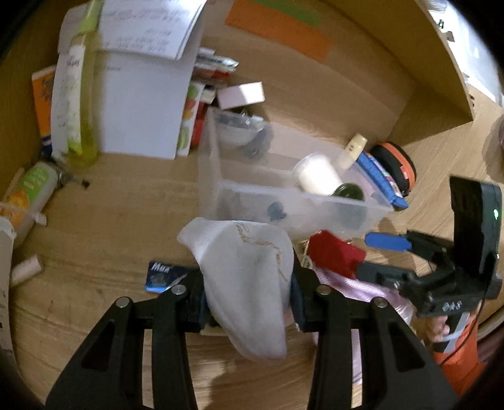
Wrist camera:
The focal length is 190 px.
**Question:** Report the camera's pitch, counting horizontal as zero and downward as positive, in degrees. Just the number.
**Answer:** 40

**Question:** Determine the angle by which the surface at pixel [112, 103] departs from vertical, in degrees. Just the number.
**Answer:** 3

